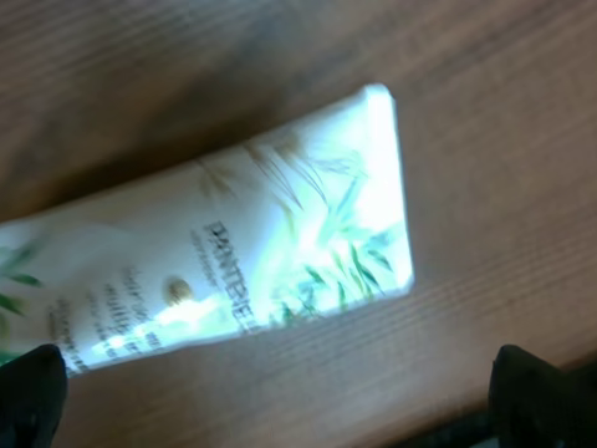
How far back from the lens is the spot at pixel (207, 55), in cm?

about 12.6 centimetres

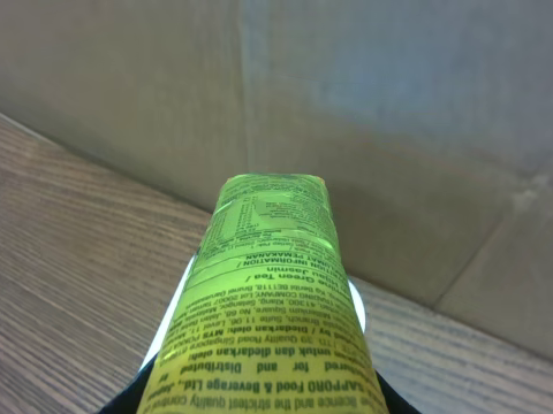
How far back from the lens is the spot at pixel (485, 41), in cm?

about 13.6 centimetres

